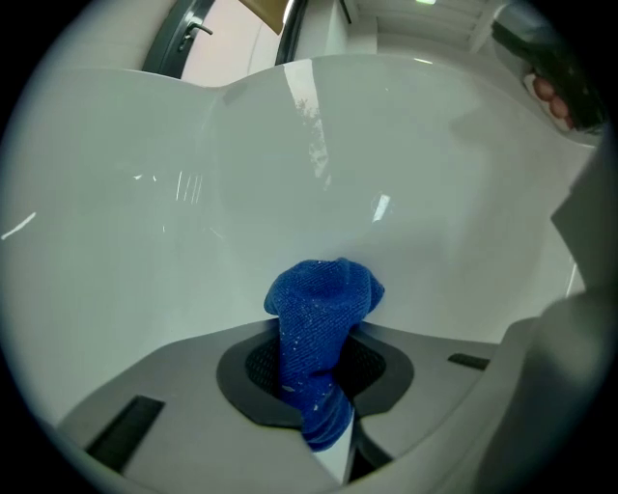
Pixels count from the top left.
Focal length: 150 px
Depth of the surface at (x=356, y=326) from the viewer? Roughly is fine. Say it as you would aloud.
Three inches.
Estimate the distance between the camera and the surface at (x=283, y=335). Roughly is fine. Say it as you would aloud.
Three inches.
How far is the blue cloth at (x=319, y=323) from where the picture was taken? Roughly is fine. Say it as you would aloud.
Three inches.
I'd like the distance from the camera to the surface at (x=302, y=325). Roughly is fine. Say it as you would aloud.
Three inches.
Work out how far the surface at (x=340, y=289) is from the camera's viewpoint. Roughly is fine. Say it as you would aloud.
Three inches.
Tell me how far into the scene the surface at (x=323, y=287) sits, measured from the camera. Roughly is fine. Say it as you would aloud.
Three inches.
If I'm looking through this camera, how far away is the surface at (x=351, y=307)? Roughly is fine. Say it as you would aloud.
Three inches.
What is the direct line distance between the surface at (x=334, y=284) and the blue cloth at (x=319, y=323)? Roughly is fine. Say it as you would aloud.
One inch.
